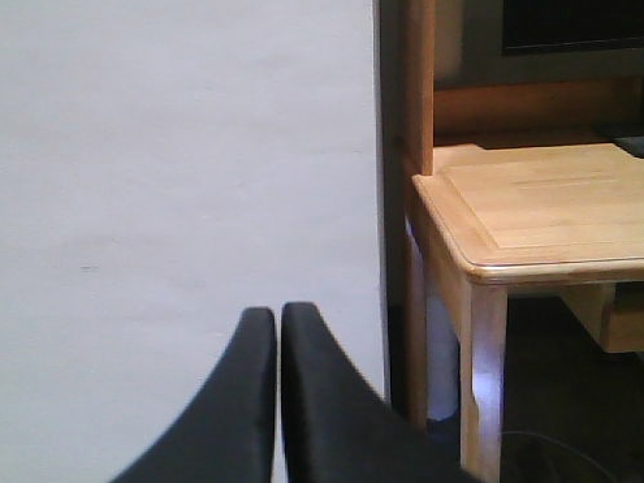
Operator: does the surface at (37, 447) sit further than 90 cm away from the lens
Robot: yes
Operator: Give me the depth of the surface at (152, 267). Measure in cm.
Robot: Close to 97.5 cm.
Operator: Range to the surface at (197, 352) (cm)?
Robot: I'd say 103.9 cm.
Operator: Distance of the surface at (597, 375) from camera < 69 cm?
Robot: no
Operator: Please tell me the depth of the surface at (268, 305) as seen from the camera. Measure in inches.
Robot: Estimated at 39.7 in.
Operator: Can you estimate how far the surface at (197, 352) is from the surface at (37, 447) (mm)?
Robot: Close to 334 mm.
